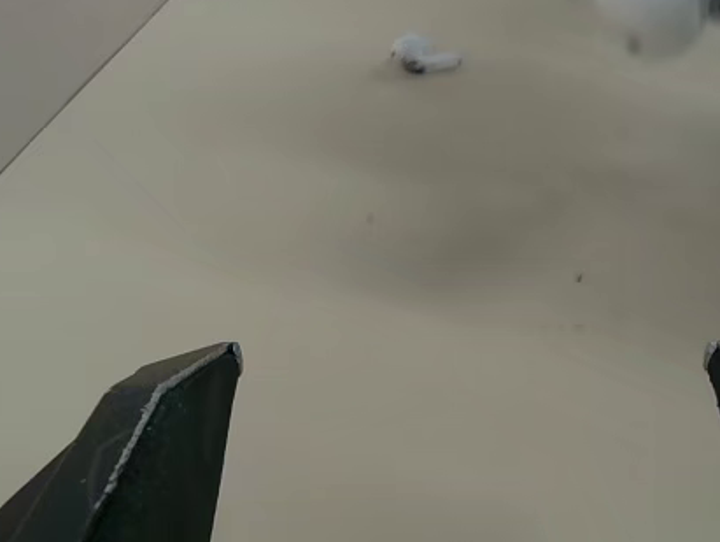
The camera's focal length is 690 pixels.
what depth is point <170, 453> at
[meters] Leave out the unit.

0.075

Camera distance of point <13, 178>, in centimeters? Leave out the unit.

26.6

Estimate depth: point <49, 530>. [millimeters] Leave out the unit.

60

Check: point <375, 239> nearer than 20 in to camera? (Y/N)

Y

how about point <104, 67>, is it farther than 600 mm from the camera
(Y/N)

N

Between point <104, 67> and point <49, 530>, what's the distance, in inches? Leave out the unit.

11.5

